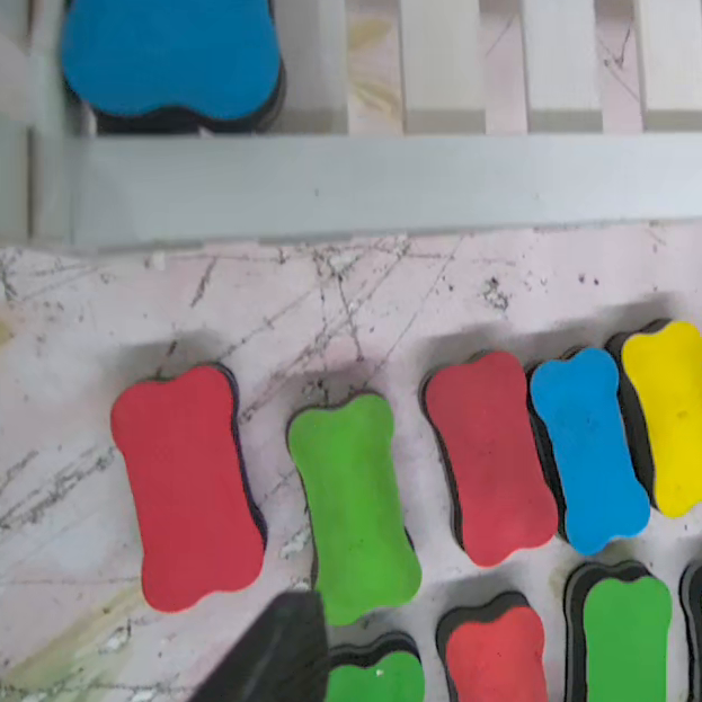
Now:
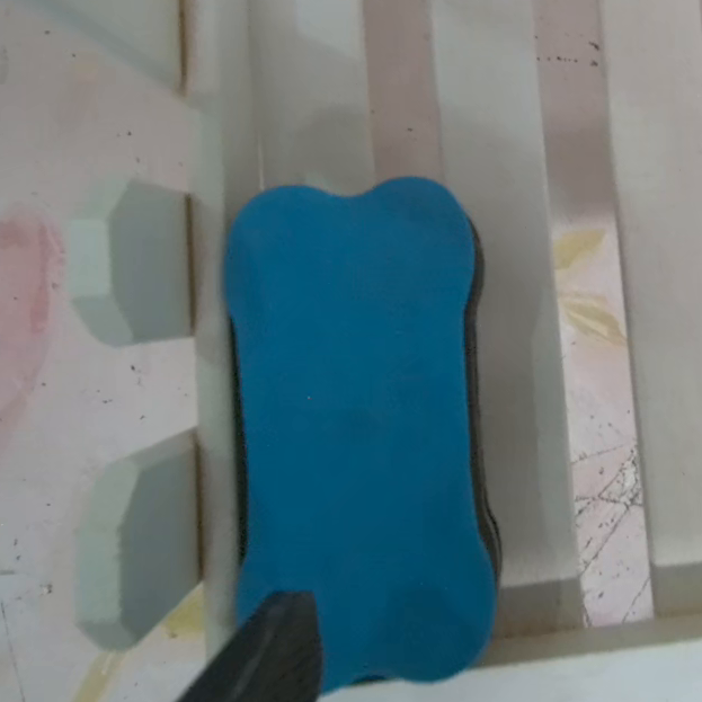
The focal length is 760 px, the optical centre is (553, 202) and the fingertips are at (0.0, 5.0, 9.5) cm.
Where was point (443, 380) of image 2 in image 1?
out of view
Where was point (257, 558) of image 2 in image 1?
[85, 1]
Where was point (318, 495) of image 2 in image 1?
out of view
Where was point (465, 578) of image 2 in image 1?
[256, 46]
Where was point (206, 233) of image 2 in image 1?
out of view
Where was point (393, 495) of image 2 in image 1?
out of view
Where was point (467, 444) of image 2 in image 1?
out of view
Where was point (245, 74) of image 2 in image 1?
out of view
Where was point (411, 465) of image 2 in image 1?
out of view
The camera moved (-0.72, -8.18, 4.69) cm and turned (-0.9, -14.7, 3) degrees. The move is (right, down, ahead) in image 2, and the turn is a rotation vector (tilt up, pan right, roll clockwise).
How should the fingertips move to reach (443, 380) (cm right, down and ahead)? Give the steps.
Same point in image 1: out of view, so can't triangulate
Depth ≈ 11.5 cm
Right of the camera ≈ -1.7 cm
Down from the camera ≈ 2.5 cm
From the fingertips = (right, down, depth) - fingertips = (-1.7, 2.5, 11.5) - (0.0, 5.0, 9.5) = (-1.7, -2.5, 2.0) cm
Between the fingers? no
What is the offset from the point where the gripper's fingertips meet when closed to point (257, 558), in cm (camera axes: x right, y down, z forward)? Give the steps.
Same point in image 1: (85, 1)
Lens distortion: small
Without the rotation = (85, 1) rotated by (0.9, 14.7, -3) degrees = (312, 29)
Parallax in y = 29 - 558 = -529 px
Pixels from centre = 29 - 202 = -173 px
Depth = (focal length · move down - pixels from centre · move ahead) / parallax = (760 · (-8.18) - (-173) · 4.69) / (-529) = (-6216.8 - (-811.37)) / (-529) = -5405.43 / (-529) = 10.2 cm
Right of the camera ≈ -4.0 cm
Down from the camera ≈ 4.5 cm
From the fingertips = (right, down, depth) - fingertips = (-4.0, 4.5, 10.2) - (0.0, 5.0, 9.5) = (-4.0, -0.5, 0.7) cm
Between the fingers? maybe
